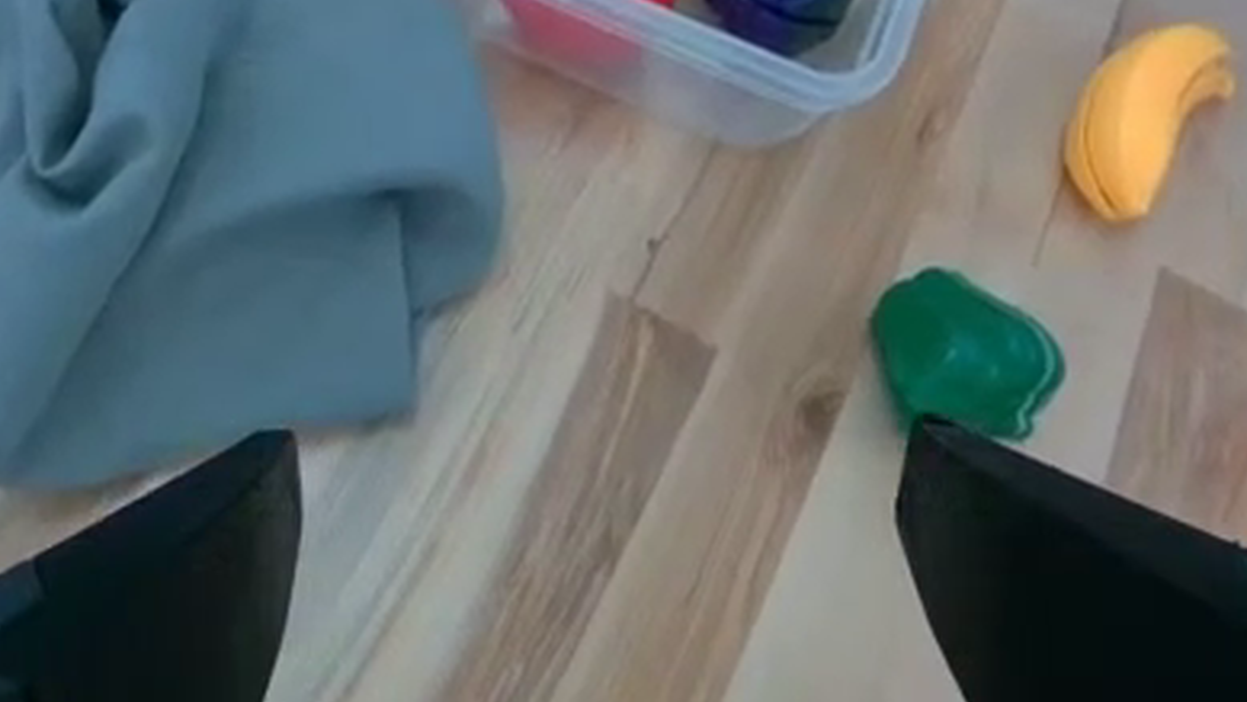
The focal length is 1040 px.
Suppose the image were accidentally flipped left-to-right. On which side of centre would the banana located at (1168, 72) then be, right or left?
Answer: Left.
Assuming x increases rightward, does the banana have a smaller x-coordinate than the image's centre pixel?
Answer: No.
